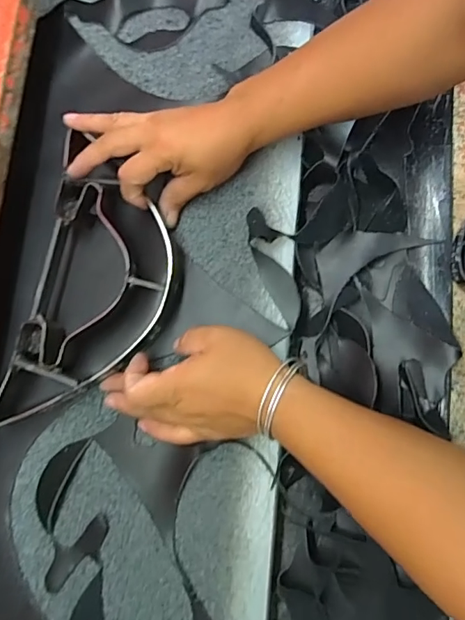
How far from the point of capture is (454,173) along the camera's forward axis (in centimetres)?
42.0

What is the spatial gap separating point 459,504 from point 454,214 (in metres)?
0.258

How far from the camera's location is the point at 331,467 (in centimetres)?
32.4

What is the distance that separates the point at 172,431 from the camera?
0.404 m

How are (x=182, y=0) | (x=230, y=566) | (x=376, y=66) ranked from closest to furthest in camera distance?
(x=376, y=66) < (x=230, y=566) < (x=182, y=0)

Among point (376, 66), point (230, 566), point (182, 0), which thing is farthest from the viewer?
point (182, 0)

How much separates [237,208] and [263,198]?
0.027 m

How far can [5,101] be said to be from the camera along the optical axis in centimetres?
42.3

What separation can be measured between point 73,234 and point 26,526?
245 millimetres

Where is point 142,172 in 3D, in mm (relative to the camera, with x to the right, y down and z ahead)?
(-70, -116, 393)

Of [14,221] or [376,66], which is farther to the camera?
[14,221]

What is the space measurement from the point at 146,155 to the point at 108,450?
0.249 metres

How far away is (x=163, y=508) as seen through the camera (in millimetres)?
415

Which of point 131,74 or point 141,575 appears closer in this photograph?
point 141,575

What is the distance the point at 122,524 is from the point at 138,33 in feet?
1.514

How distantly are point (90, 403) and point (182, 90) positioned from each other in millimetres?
307

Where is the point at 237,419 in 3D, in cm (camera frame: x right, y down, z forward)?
(0.7, 8.0, 37.1)

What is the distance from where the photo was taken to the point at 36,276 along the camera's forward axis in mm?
501

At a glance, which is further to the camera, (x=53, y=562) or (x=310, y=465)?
(x=53, y=562)

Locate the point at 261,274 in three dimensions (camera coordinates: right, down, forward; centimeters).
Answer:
(3.0, -3.5, 42.6)

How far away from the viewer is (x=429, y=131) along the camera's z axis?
0.422 meters

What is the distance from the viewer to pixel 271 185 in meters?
0.433

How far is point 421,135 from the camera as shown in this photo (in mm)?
426
